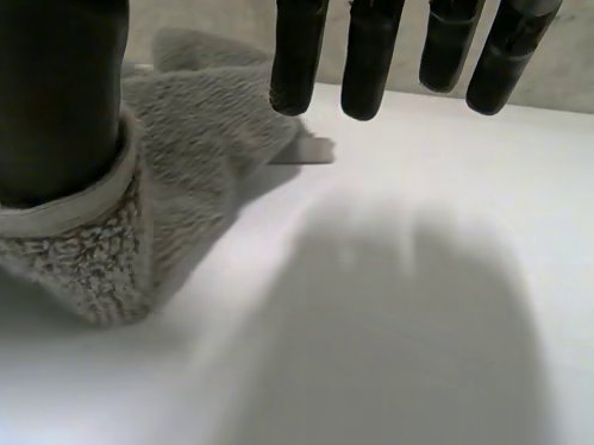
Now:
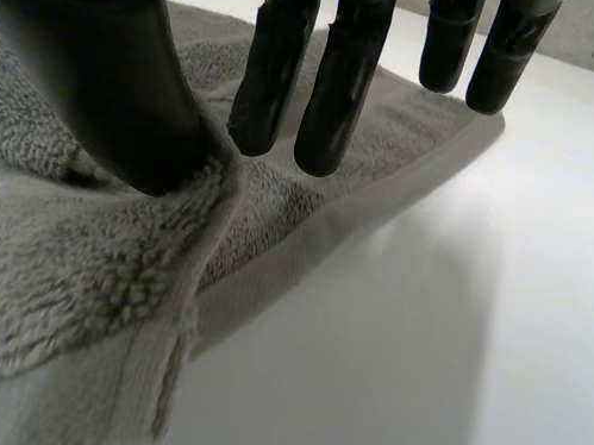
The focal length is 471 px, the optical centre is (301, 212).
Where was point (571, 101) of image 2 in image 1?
[534, 134]
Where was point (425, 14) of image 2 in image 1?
hidden
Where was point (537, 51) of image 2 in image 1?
hidden
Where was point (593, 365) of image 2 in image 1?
out of view
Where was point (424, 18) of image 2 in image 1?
hidden
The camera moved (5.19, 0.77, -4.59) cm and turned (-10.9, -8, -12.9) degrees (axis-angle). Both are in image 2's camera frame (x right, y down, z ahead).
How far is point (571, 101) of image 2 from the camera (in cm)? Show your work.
In image 1: (534, 134)
Lens distortion: small
With the camera's turn undone = (534, 134) rotated by (10.9, 8, 12.9) degrees = (659, 98)
Parallax in x = 659 - 571 = 88 px
Pixels from centre = 659 - 301 = 358 px
Depth = (focal length * move right - pixels from centre * move ahead) / parallax = (471 * 5.19 - 358 * (-4.59)) / 88 = (2444.49 - (-1643.22)) / 88 = 4087.71 / 88 = 46.5 cm
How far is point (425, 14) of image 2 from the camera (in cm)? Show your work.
In image 1: hidden, so can't triangulate
Depth: about 63.5 cm
